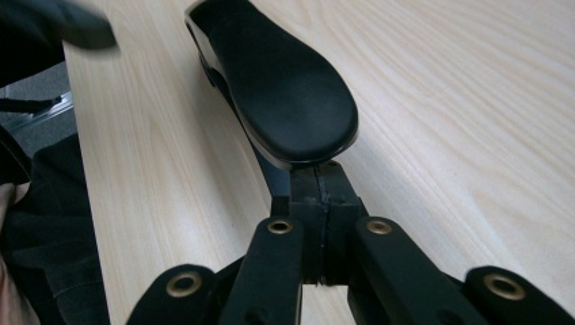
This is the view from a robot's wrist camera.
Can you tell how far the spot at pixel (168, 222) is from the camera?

Around 0.213 metres.

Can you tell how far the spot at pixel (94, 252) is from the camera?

Around 0.224 metres.

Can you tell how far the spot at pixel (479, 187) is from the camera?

Around 0.187 metres.

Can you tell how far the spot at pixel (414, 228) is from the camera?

Around 0.183 metres.

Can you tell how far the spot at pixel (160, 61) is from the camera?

Around 0.295 metres.

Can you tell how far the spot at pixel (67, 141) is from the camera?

Around 0.287 metres.

